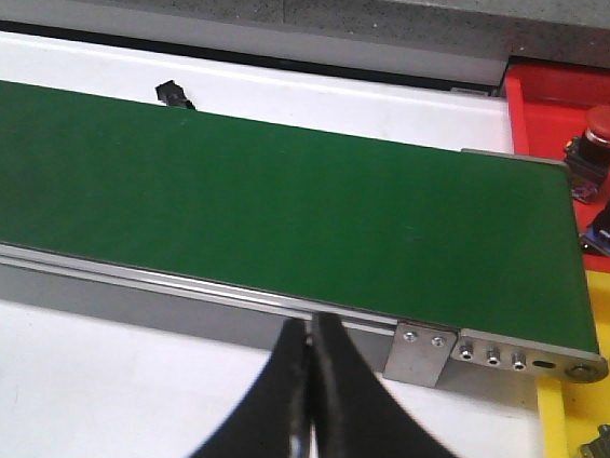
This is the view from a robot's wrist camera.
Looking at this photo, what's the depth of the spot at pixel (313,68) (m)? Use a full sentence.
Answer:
The camera sees the spot at pixel (313,68) at a depth of 0.569 m.
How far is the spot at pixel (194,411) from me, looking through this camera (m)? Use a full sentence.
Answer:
In camera coordinates, the spot at pixel (194,411) has a depth of 0.332 m.
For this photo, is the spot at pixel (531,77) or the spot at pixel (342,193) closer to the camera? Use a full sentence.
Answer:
Looking at the spot at pixel (531,77) and the spot at pixel (342,193), the camera sits closer to the spot at pixel (342,193).
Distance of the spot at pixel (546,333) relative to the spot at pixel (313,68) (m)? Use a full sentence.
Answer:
From the spot at pixel (313,68) to the spot at pixel (546,333) it is 0.379 m.
